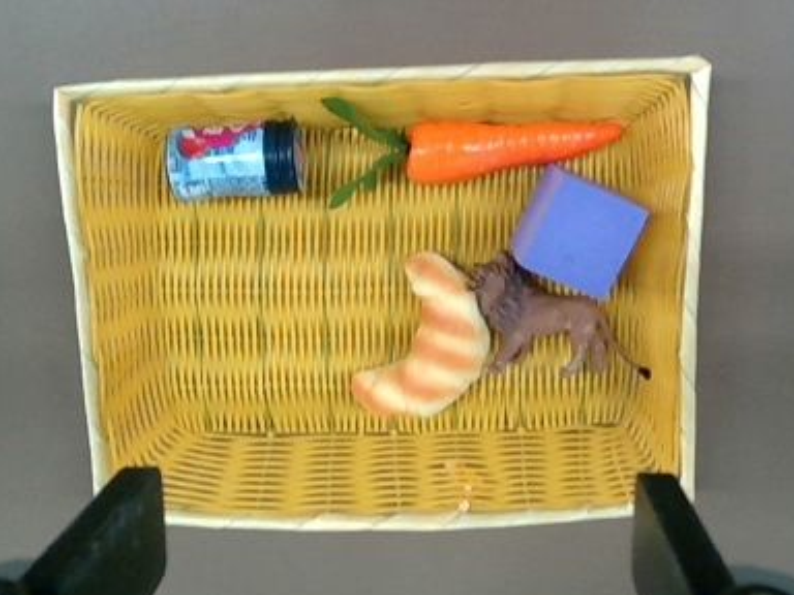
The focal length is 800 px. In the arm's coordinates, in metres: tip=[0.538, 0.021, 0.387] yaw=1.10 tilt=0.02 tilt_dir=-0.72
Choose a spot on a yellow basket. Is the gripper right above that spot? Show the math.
Yellow basket: pixel (375, 85)
Going straight down, the gripper lands at: (441, 211)
Gap right in the image ≈ -0.036 m
Gap up in the image ≈ 0.085 m
Image right, in the arm's axes = (cos(yaw), sin(yaw)) = (cos(1.10), sin(1.10)) = (0.454, 0.891)
Image up, in the arm's axes = (-sin(yaw), cos(yaw)) = (-0.891, 0.454)
Move = gap right × image right + gap up × image up = -0.036 × (0.454, 0.891) + 0.085 × (-0.891, 0.454) = (-0.092, 0.007) m
Target = tip + move = (0.538, 0.021) + (-0.092, 0.007) = (0.446, 0.028) m
Distance to move = √((-0.092)² + 0.007²) = 0.092 m
Lined up (within 0.02 m)? 0.092 ≥ 0.02, so no
